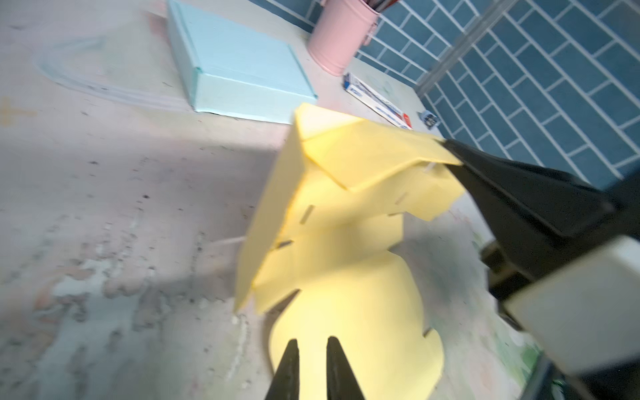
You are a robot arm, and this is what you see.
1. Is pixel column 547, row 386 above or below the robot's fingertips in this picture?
below
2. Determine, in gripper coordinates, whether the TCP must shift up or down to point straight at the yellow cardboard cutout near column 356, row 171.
up
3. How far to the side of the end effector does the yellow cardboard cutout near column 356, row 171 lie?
0.7 inches right
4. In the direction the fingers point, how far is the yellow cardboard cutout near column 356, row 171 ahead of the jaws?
1.0 inches
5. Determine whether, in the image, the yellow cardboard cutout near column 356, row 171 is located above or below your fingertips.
above
